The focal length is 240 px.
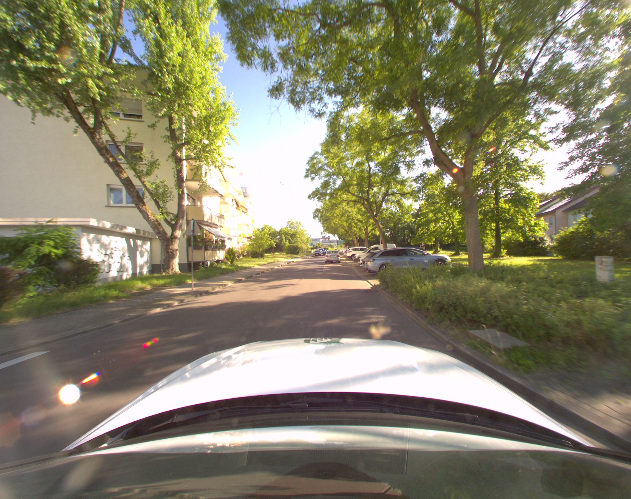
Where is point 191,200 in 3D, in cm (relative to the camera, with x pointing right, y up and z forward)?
(-1037, 375, 1902)

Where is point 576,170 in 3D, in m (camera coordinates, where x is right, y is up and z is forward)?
(12.34, 3.68, 11.35)

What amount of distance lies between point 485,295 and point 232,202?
45.6 meters

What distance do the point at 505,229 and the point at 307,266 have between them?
17.9 metres

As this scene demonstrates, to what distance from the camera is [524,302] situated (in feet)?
14.6

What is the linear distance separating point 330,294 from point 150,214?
11.0 metres

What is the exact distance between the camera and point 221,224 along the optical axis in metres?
20.3

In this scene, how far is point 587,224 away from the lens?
10.4 meters

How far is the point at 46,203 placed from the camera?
14118mm

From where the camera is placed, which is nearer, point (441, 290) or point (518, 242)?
point (441, 290)

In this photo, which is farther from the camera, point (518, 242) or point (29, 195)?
point (518, 242)

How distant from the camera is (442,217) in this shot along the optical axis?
2930cm

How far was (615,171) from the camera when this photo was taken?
378 inches

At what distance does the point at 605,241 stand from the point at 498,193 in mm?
8737

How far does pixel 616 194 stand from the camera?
985cm

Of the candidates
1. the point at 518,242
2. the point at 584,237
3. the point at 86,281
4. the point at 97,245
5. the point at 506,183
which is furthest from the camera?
the point at 518,242

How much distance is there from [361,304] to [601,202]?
11.8 meters

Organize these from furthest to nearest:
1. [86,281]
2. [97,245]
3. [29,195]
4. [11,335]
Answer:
[29,195], [97,245], [86,281], [11,335]

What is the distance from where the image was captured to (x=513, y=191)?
833 inches

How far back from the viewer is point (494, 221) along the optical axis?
77.6 ft

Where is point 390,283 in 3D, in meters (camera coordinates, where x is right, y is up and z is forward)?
(2.41, -1.18, 8.06)

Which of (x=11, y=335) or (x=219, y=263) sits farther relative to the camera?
(x=219, y=263)

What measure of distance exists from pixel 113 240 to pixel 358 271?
14.1 meters
